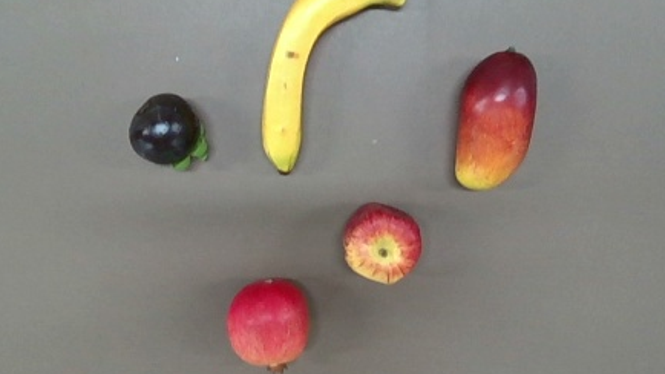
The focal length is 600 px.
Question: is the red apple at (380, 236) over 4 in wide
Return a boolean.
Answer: False

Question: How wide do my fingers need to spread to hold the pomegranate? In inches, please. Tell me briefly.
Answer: The pomegranate: about 2.9 in.

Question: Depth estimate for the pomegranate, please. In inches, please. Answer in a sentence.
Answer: The depth is 20.5 in.

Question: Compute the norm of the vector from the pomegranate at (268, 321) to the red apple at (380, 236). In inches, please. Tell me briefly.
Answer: Estimated: 4.9 in.

